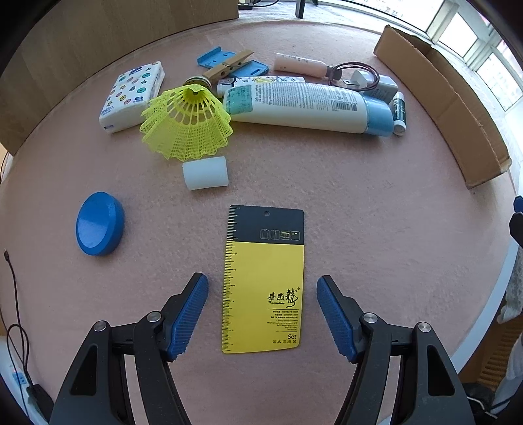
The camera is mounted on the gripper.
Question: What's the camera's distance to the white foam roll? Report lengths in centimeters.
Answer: 12.5 centimeters

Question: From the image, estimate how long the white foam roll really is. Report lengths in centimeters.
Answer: 2.9 centimeters

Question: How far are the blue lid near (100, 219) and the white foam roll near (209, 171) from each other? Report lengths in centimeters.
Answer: 9.1 centimeters

